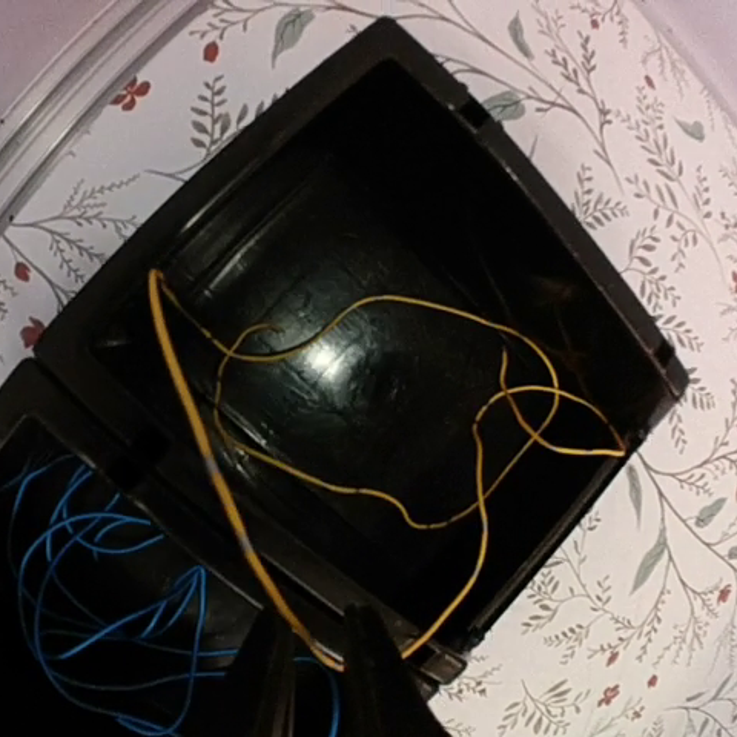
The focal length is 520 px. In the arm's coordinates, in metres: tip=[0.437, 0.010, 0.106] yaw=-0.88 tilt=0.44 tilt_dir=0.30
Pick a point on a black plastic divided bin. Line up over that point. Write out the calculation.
Black plastic divided bin: at (375, 183)
Going straight down, the gripper lands at: (301, 575)
Error right in the image ~ 0.037 m
Error up in the image ~ 0.114 m
Image right, in the arm's axes = (cos(yaw), sin(yaw)) = (cos(-0.88), sin(-0.88)) = (0.637, -0.771)
Image up, in the arm's axes = (-sin(yaw), cos(yaw)) = (0.771, 0.637)
Move = error right * image right + error up * image up = 0.037 * (0.637, -0.771) + 0.114 * (0.771, 0.637) = (0.111, 0.044) m
Target = tip + move = (0.437, 0.010) + (0.111, 0.044) = (0.548, 0.054) m
Length of the move = sqrt(0.111**2 + 0.044**2) = 0.119 m
Lined up before the move (within 0.02 m)? 0.119 >= 0.02, so no
